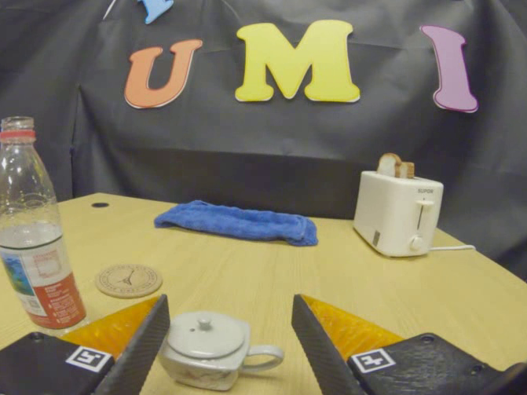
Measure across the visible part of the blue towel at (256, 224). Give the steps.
Real span ≈ 35.4 cm
Opposite edges: (164, 212), (315, 232)
Span in the image = √((315 - 164)² + (232 - 212)²) = 152 px
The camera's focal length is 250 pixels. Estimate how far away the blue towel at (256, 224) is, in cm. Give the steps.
Distance from the camera = focal length · real span / span in the image = 250 · 35.4 / 152 = 58.2 cm
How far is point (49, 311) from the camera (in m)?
0.14
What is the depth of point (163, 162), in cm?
77.7
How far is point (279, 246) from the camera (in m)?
0.47
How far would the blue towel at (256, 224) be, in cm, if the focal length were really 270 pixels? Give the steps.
Distance from the camera = focal length · real span / span in the image = 270 · 35.4 / 152 = 62.9 cm
